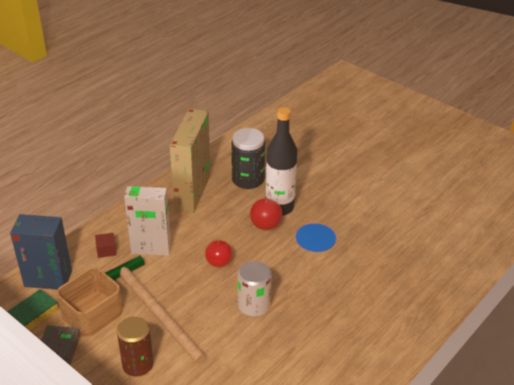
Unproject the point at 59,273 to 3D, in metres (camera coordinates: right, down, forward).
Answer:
(-0.448, 0.183, 1.751)

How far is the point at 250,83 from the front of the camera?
3.721 meters

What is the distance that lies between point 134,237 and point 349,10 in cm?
284.8

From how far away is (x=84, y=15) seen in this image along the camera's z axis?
13.884 feet

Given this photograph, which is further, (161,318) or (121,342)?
(161,318)

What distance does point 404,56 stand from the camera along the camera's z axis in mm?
3942

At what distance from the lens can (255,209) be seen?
1.917 meters

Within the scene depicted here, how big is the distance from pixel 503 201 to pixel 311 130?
0.588 metres

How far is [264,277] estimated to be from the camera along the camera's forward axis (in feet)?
5.504

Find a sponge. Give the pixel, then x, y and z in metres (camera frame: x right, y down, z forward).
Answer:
(34, 310), at (-0.492, 0.260, 1.704)

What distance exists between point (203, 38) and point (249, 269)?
256.3cm

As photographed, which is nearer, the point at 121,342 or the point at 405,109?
the point at 121,342

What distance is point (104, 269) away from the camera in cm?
184.3

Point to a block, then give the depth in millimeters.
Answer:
(105, 245), 1852 millimeters

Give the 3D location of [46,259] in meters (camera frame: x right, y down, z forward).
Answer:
(-0.470, 0.150, 1.726)

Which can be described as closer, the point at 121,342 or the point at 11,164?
the point at 121,342

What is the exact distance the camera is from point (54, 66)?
3820 mm

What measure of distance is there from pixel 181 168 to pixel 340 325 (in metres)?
0.550

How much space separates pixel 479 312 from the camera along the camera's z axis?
41.53 inches
